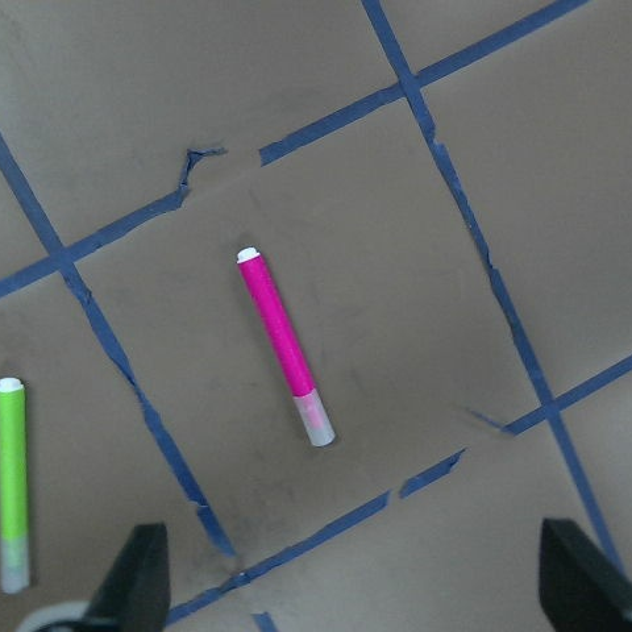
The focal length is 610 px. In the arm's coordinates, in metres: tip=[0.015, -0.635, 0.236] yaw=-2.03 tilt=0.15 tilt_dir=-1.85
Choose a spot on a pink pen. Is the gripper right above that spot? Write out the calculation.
Pink pen: at (254, 270)
Spot straight below the gripper: (273, 383)
Error right in the image: about -0.012 m
Error up in the image: about 0.073 m
Image right, in the arm's axes = (cos(yaw), sin(yaw)) = (cos(-2.03), sin(-2.03)) = (-0.443, -0.896)
Image up, in the arm's axes = (-sin(yaw), cos(yaw)) = (0.896, -0.443)
Move = error right * image right + error up * image up = -0.012 * (-0.443, -0.896) + 0.073 * (0.896, -0.443) = (0.071, -0.022) m
New position = tip + move = (0.015, -0.635) + (0.071, -0.022) = (0.086, -0.657) m
Length of the move = sqrt(0.071^2 + (-0.022)^2) = 0.074 m
Lined up (within 0.02 m)? 0.074 >= 0.02, so no
